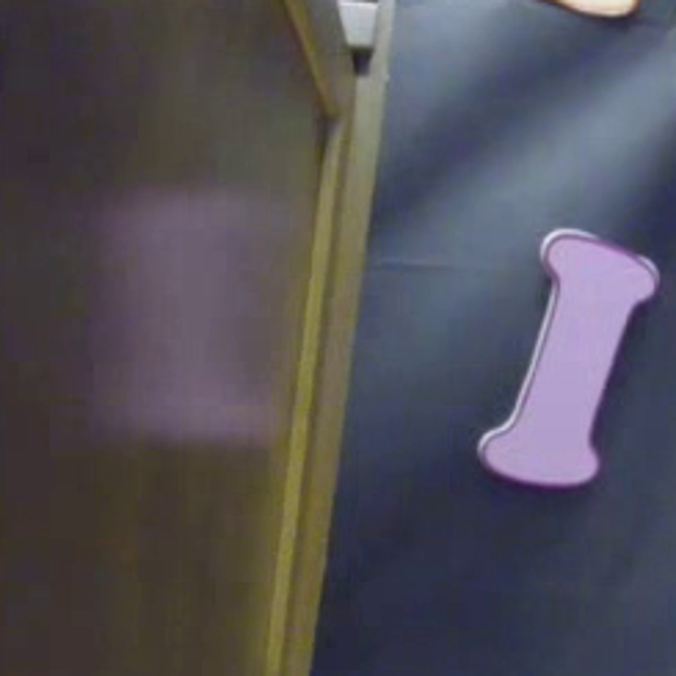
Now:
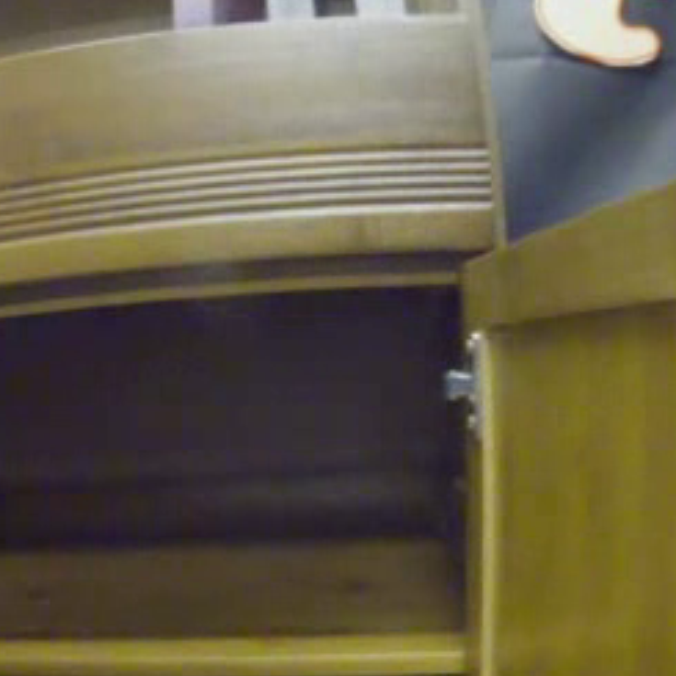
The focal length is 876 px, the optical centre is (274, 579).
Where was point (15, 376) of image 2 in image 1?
out of view
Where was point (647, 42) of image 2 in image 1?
out of view
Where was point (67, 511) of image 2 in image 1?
out of view
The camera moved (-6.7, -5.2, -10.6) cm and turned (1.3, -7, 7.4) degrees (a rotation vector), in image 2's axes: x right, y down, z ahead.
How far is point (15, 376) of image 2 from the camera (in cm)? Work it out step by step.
Same point in image 1: out of view, so can't triangulate
Depth: about 80.1 cm
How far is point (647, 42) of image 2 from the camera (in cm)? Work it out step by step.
Same point in image 1: out of view, so can't triangulate
Depth: about 82.9 cm
